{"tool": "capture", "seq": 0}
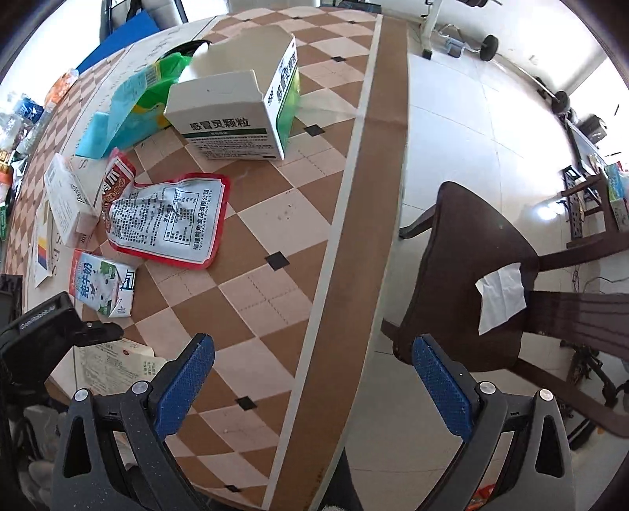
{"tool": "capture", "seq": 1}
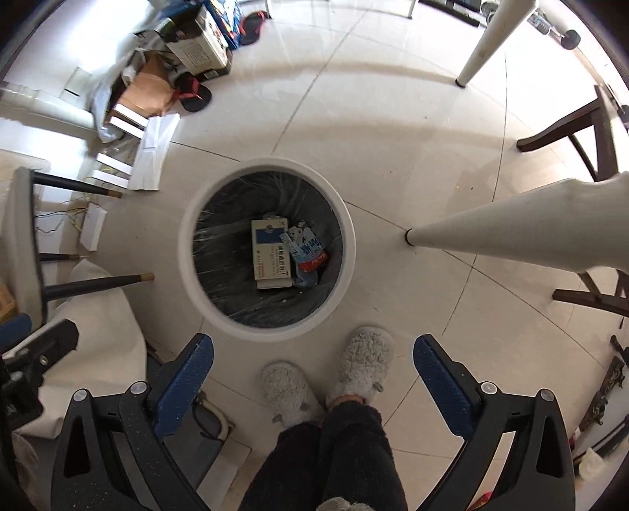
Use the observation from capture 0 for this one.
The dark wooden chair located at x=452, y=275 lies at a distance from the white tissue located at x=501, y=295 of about 16.2 cm.
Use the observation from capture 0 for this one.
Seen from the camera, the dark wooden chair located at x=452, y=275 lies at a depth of 49.0 cm.
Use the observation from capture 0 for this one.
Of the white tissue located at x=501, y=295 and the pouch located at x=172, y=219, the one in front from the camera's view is the pouch.
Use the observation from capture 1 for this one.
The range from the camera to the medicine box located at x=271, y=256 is 47.7 cm.
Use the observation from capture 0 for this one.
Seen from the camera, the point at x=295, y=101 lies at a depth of 19.3 cm.
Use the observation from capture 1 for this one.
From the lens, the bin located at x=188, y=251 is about 33.2 cm away.
